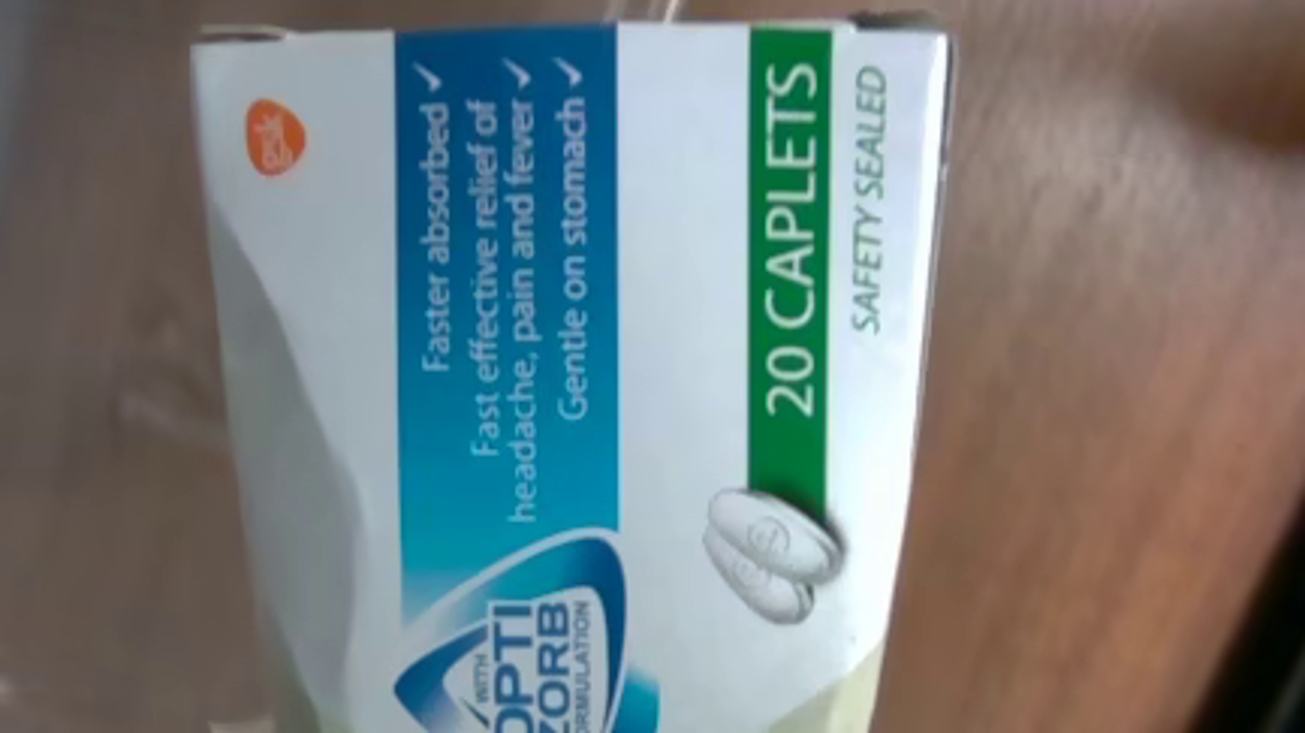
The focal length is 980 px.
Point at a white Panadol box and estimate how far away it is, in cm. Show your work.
Pixel: (571, 230)
Edge pixels: (252, 537), (900, 532)
Apparent size = sqrt((900 - 252)**2 + (537 - 532)**2) = 648 px
True size ~ 4.5 cm
Depth = focal length * true size / apparent size = 980 * 4.5 / 648 = 6.8 cm
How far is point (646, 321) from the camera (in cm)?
6.4
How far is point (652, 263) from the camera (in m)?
0.06
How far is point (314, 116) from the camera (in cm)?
6.4
